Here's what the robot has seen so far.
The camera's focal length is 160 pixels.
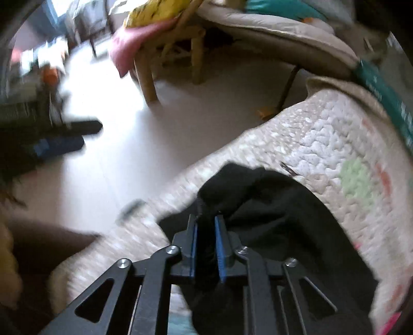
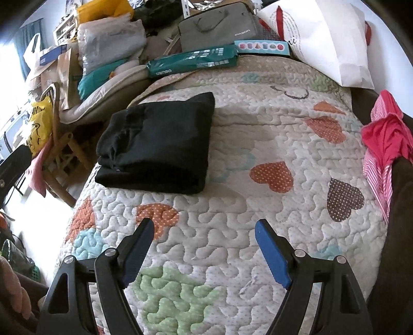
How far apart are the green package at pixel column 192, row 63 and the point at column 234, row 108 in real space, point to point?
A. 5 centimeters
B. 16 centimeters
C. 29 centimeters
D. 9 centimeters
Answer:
C.
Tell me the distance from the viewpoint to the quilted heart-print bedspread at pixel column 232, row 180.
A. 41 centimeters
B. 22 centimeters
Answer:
B.
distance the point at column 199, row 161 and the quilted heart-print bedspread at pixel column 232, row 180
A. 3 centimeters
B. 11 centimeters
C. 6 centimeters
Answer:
C.
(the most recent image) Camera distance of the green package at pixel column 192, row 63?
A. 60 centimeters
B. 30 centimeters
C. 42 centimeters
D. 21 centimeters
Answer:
C.
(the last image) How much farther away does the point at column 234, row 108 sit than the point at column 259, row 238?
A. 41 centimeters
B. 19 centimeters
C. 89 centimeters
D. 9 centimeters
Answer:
B.
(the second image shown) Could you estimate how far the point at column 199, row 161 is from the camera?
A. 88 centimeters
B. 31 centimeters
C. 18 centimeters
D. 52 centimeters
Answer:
C.
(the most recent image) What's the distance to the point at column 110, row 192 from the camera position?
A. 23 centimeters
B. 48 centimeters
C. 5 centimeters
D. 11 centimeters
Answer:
A.
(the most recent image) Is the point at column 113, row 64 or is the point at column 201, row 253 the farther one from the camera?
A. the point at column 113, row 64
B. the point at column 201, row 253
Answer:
A.
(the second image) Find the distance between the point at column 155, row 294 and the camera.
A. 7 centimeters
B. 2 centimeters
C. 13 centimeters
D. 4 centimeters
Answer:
C.
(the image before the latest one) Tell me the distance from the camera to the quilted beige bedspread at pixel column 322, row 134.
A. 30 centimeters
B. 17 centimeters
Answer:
B.
